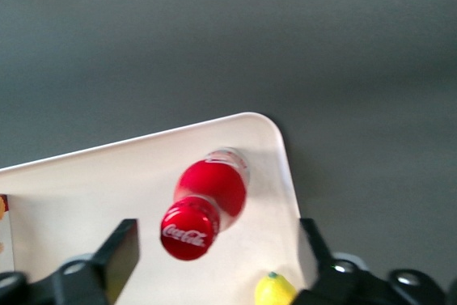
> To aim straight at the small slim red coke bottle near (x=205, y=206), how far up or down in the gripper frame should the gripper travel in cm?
up by 1.0
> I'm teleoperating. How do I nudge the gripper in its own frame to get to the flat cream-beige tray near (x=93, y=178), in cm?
left by 14.3, down by 3.1, forward by 17.6
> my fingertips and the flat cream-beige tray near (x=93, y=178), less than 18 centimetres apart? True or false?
False
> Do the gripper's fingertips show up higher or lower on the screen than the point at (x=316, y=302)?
Higher
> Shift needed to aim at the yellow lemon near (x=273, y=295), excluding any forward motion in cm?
right by 4.6, down by 12.5
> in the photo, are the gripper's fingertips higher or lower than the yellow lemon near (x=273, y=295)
Higher
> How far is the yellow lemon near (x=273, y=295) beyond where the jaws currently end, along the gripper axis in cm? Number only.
11.8
